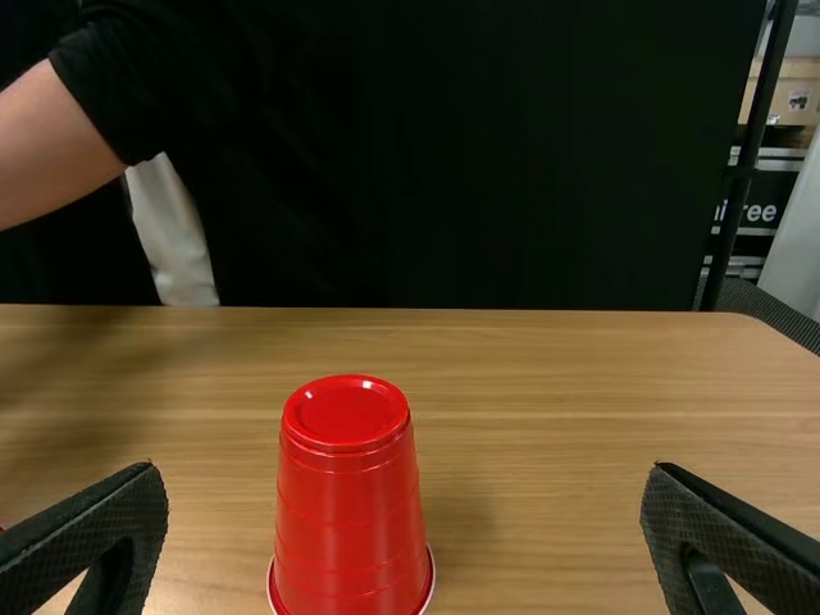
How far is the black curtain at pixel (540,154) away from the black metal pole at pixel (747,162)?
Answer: Roughly 47.7 centimetres
